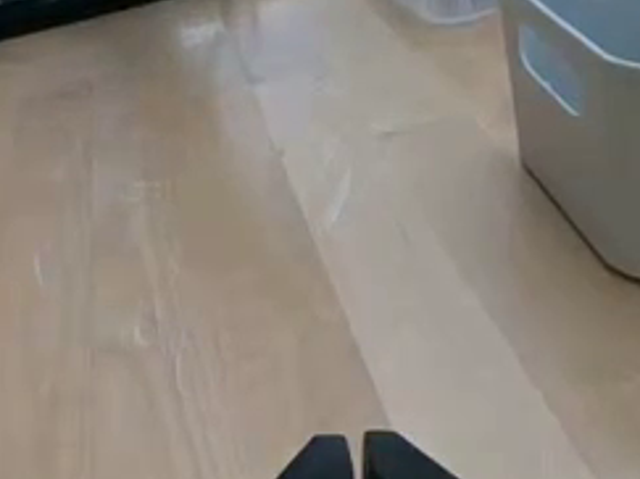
* **the surface at (467, 475) observed depth:** 23.8 cm.
* **relative depth the surface at (301, 193) wrt the surface at (111, 359):** 7.8 cm.
* **distance from the surface at (301, 90) to the surface at (607, 69):** 24.1 cm.
